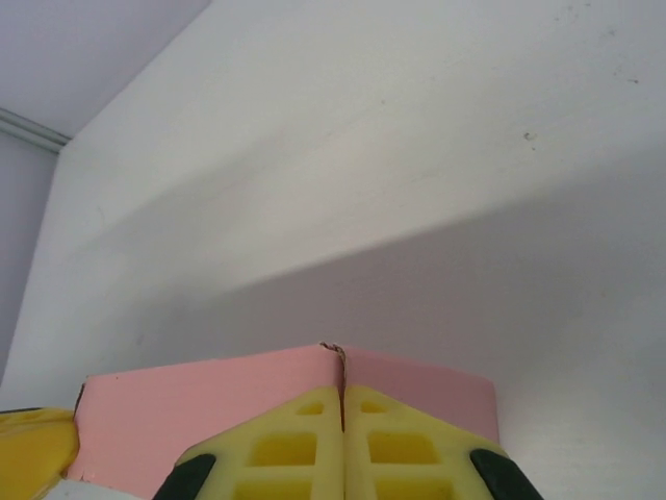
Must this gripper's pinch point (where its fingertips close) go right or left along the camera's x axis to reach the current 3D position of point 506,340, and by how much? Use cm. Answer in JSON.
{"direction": "right", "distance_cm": 6.9}

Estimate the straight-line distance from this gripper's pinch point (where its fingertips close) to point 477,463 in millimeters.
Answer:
39

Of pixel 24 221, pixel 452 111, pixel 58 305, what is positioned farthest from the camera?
pixel 24 221

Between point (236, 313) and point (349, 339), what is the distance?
9.8 centimetres

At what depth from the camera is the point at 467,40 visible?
22.0 cm

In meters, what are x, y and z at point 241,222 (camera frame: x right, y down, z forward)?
(-0.070, -0.020, 0.304)

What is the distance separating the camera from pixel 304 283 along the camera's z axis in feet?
0.81

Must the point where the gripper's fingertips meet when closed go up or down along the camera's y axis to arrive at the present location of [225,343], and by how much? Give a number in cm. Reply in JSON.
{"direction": "down", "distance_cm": 2.8}

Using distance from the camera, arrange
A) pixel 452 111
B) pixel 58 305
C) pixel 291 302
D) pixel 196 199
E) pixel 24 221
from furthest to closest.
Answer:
pixel 24 221 > pixel 58 305 > pixel 196 199 > pixel 291 302 > pixel 452 111

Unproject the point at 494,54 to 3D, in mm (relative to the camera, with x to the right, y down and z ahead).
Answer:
(82, -100, 207)

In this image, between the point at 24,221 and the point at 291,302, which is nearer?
the point at 291,302

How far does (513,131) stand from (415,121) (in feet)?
0.19

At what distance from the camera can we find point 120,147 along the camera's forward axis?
1.687 ft

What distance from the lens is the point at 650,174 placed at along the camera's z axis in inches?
5.94

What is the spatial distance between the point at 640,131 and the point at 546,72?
52mm

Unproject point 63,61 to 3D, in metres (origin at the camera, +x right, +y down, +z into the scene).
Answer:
(-0.376, -0.260, 0.557)

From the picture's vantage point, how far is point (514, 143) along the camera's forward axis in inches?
7.39

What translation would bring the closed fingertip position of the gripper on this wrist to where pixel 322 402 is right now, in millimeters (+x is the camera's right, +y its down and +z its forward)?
(-4, -4, -10)

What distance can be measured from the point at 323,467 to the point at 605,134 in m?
0.17

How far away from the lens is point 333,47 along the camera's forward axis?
0.29 metres

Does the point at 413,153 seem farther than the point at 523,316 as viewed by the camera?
Yes

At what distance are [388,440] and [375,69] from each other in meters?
0.24

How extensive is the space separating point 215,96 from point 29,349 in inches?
16.33

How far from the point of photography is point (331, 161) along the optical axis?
0.26m

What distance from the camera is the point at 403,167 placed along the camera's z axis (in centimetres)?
22.4

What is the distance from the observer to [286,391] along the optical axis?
0.344 ft
